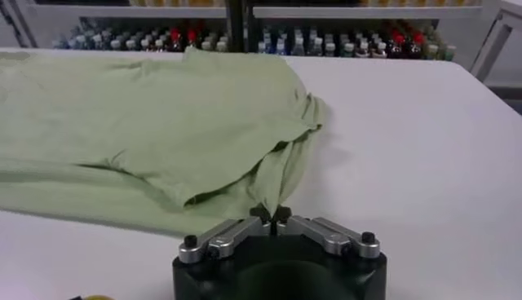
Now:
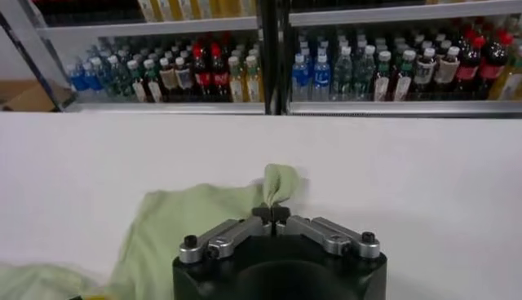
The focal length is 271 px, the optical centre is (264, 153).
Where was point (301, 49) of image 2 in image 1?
[264, 38]
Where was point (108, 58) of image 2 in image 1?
[93, 37]
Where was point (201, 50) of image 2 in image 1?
[179, 35]
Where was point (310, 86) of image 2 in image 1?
hidden
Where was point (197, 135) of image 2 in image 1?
[175, 60]
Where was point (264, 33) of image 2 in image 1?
[232, 23]
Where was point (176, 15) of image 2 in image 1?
[157, 2]
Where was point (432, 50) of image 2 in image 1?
[366, 44]
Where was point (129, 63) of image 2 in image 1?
[112, 43]
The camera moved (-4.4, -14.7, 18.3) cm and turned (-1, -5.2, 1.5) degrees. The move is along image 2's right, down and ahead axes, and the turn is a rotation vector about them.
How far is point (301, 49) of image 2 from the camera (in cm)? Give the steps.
Match in image 1: (264, 38)
Lens distortion: small
Corrected for the turn = (264, 38) rotated by (1, 5.2, -1.5) degrees = (286, 32)
Shift in y = 32 - 49 = -17 px
Pixels from centre = 32 - 153 = -121 px
Depth = (focal length · move down - pixels from centre · move ahead) / shift = (271 · (-14.7) - (-121) · 18.3) / (-17) = (-3983.7 - (-2214.3)) / (-17) = -1769.4 / (-17) = 104.1 cm
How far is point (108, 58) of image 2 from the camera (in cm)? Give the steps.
Match in image 1: (93, 37)
Lens distortion: small
Corrected for the turn = (93, 37) rotated by (1, 5.2, -1.5) degrees = (122, 41)
Shift in y = 41 - 58 = -17 px
Pixels from centre = 41 - 153 = -112 px
Depth = (focal length · move down - pixels from centre · move ahead) / shift = (271 · (-14.7) - (-112) · 18.3) / (-17) = (-3983.7 - (-2049.6)) / (-17) = -1934.1 / (-17) = 113.8 cm
